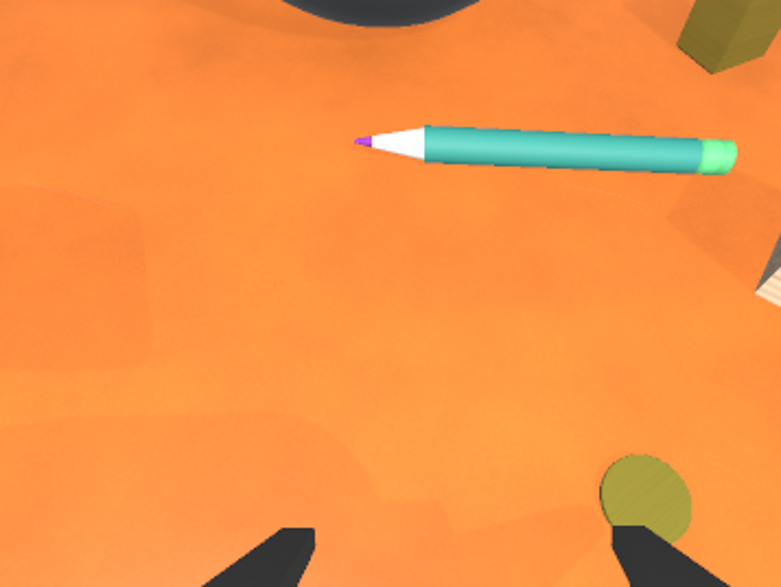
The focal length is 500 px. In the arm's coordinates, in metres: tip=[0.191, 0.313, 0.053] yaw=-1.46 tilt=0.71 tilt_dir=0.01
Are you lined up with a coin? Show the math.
Coin: pixel (646, 496)
Spot straight below the gripper: (461, 539)
Gap right in the picture ≈ 0.042 m
Gap up in the picture ≈ 0.010 m
Picture right, in the arm's axes = (cos(yaw), sin(yaw)) = (cos(-1.46), sin(-1.46)) = (0.111, -0.994)
Picture up, in the arm's axes = (-sin(yaw), cos(yaw)) = (0.994, 0.111)
Move = gap right · picture right + gap up · picture up = 0.042 · (0.111, -0.994) + 0.010 · (0.994, 0.111) = (0.015, -0.041) m
New position = tip + move = (0.191, 0.313) + (0.015, -0.041) = (0.206, 0.272) m
Distance to move = √(0.015² + (-0.041)²) = 0.044 m
Lined up (within 0.02 m)? 0.044 ≥ 0.02, so no
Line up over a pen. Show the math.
Pen: pixel (558, 150)
Spot straight below the gripper: (461, 539)
Gap right in the picture ≈ 0.031 m
Gap up in the picture ≈ 0.116 m
Picture right, in the arm's axes = (cos(yaw), sin(yaw)) = (cos(-1.46), sin(-1.46)) = (0.111, -0.994)
Picture up, in the arm's axes = (-sin(yaw), cos(yaw)) = (0.994, 0.111)
Move = gap right · picture right + gap up · picture up = 0.031 · (0.111, -0.994) + 0.116 · (0.994, 0.111) = (0.119, -0.018) m
New position = tip + move = (0.191, 0.313) + (0.119, -0.018) = (0.310, 0.295) m
Distance to move = √(0.119² + (-0.018)²) = 0.120 m
Already lined up (within 0.02 m)? 0.120 ≥ 0.02, so no
